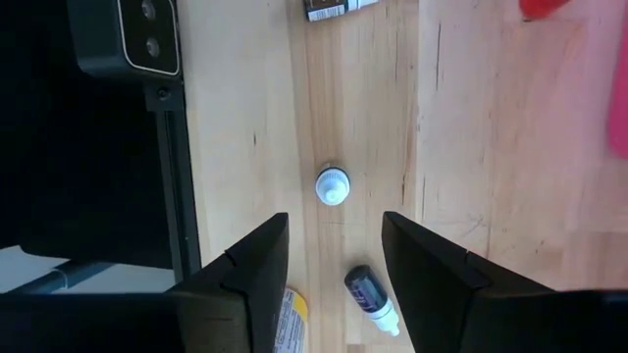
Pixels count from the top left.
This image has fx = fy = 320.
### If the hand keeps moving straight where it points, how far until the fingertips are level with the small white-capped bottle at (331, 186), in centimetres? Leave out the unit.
5.2

